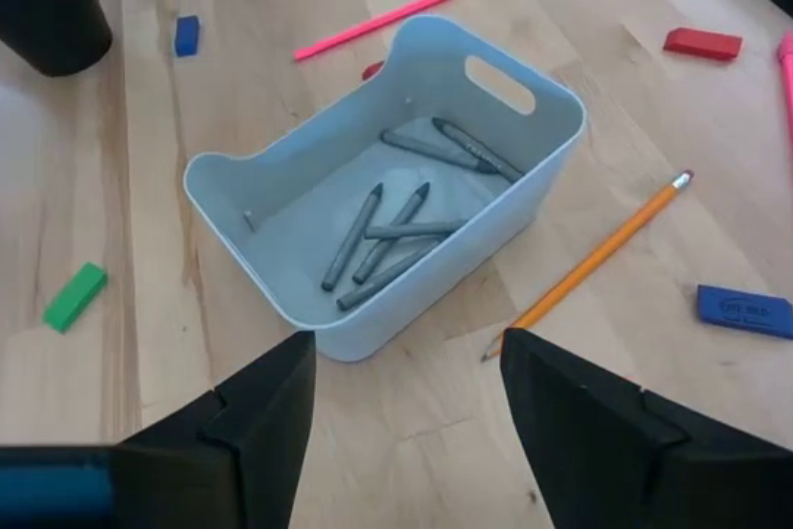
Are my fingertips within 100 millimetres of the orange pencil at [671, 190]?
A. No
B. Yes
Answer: A.
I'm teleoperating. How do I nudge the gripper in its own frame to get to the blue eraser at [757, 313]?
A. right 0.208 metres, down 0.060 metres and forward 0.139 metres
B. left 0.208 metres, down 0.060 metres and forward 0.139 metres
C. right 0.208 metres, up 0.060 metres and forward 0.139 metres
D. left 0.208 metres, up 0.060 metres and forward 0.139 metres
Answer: A.
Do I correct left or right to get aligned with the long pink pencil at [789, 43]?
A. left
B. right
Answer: B.
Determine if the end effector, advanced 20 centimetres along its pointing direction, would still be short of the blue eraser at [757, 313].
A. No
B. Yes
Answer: A.
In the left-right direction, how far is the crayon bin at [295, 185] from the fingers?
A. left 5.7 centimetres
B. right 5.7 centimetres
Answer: A.
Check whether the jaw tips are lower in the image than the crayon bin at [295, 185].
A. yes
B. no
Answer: A.
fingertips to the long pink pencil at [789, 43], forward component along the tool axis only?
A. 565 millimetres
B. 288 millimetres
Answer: B.
